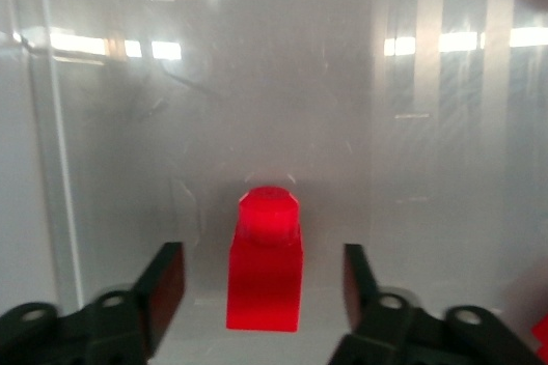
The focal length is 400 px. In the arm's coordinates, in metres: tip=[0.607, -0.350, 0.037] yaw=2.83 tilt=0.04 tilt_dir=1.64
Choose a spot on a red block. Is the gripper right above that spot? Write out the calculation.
Red block: at (265, 271)
Spot straight below the gripper: (262, 277)
Offset right in the image ≈ 0.002 m
Offset up in the image ≈ 0.005 m
Image right, in the arm's axes = (cos(yaw), sin(yaw)) = (cos(2.83), sin(2.83)) = (-0.952, 0.307)
Image up, in the arm's axes = (-sin(yaw), cos(yaw)) = (-0.307, -0.952)
Move = offset right × image right + offset up × image up = 0.002 × (-0.952, 0.307) + 0.005 × (-0.307, -0.952) = (-0.003, -0.004) m
Target = tip + move = (0.607, -0.350) + (-0.003, -0.004) = (0.604, -0.354) m
Length of the move = √((-0.003)² + (-0.004)²) = 0.005 m
Lined up (within 0.02 m)? 0.005 < 0.02, so yes
